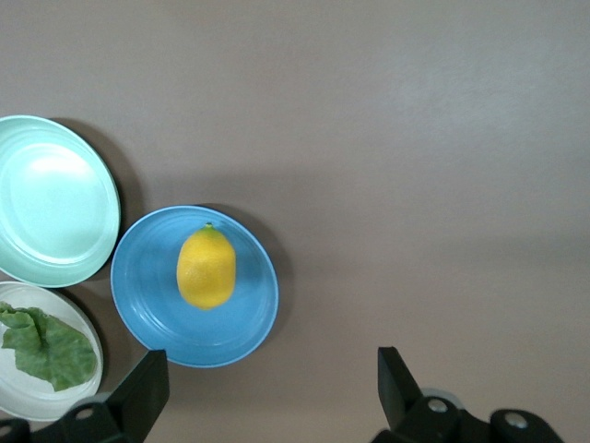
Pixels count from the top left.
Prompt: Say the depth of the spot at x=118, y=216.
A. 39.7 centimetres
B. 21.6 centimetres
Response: A. 39.7 centimetres

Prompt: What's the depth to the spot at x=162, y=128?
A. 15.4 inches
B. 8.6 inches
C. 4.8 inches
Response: A. 15.4 inches

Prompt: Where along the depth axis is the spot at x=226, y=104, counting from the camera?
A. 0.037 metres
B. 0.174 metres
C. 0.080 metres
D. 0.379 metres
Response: D. 0.379 metres

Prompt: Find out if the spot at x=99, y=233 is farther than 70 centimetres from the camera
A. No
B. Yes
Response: A. No

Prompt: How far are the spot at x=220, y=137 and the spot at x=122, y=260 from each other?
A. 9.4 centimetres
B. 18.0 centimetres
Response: B. 18.0 centimetres

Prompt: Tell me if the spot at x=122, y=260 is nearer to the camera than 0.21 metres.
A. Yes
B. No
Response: B. No

